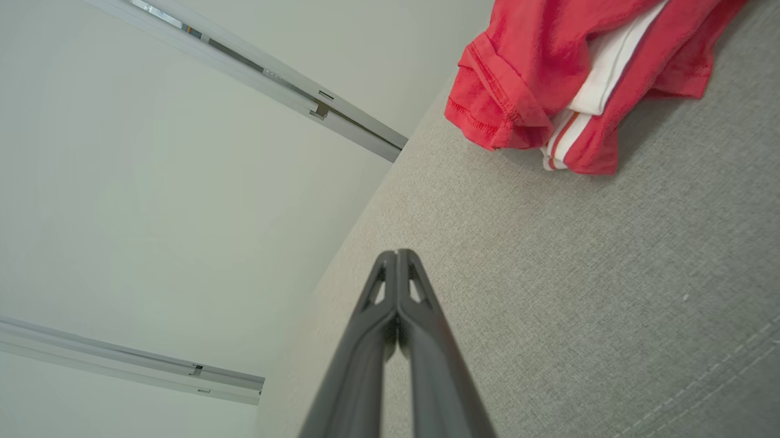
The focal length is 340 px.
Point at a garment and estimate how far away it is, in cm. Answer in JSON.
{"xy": [564, 63], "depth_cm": 19.5}
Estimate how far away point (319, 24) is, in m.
0.688
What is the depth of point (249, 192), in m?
0.879
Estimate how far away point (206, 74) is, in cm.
71.4
